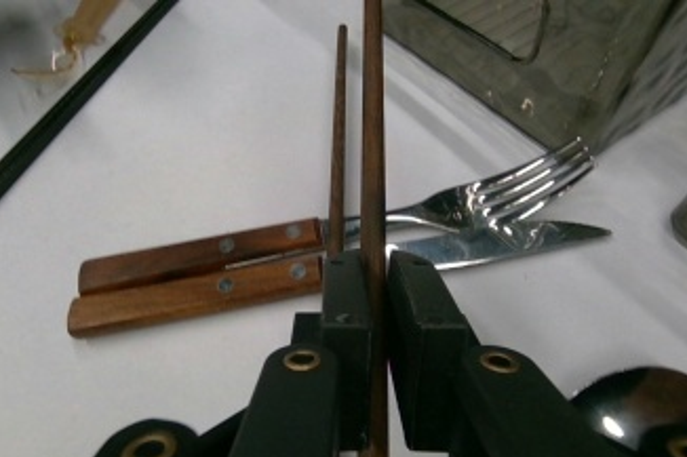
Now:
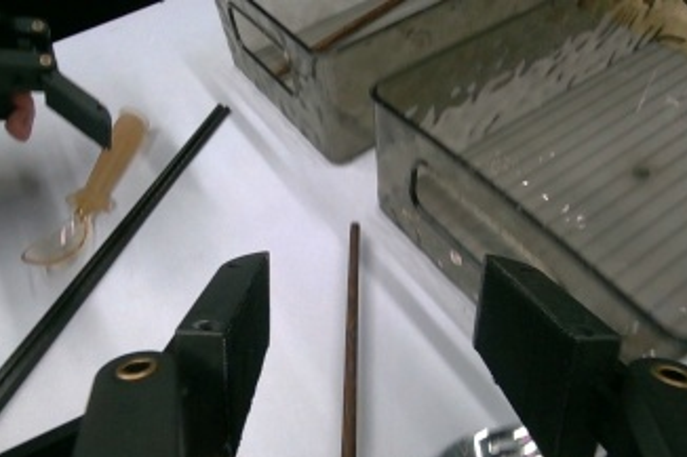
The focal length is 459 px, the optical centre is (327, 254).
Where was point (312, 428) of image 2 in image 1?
[303, 192]
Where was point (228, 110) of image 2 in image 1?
out of view
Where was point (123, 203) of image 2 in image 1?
[112, 37]
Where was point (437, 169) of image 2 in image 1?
out of view
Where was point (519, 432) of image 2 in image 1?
[502, 179]
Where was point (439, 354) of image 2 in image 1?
[426, 130]
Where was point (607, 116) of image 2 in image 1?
out of view
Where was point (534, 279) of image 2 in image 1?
on the gripper
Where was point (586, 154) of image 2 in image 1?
out of view
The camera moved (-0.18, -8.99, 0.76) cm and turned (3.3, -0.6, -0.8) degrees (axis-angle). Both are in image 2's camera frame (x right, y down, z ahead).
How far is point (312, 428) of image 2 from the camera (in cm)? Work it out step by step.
Same point in image 1: (303, 192)
Lens distortion: small
Without the rotation = (303, 192) rotated by (-3.3, 0.6, 0.8) degrees = (309, 218)
Shift in y = 218 - 428 = -210 px
Pixels from centre = 218 - 254 = -36 px
Depth = (focal length * move down - pixels from centre * move ahead) / shift = (459 * (-8.99) - (-36) * 0.76) / (-210) = (-4126.41 - (-27.36)) / (-210) = -4099.05 / (-210) = 19.5 cm
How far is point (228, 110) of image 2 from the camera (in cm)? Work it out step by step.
Same point in image 1: out of view, so can't triangulate
Depth ~ 32.2 cm
